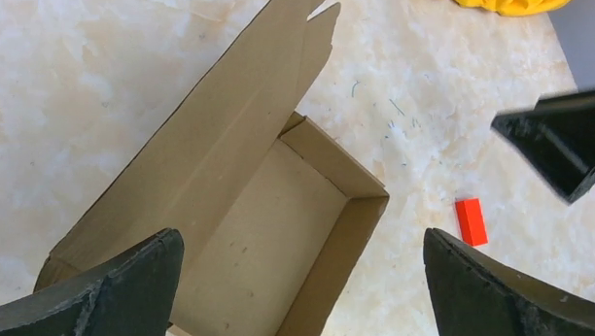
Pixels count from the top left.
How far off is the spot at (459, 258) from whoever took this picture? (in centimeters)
11.5 cm.

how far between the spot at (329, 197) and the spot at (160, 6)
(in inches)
8.4 in.

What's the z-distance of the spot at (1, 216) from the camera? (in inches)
10.4 in.

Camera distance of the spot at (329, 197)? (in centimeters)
38.0 cm.

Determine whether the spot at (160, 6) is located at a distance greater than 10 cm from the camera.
Yep.

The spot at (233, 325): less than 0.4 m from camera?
Yep.

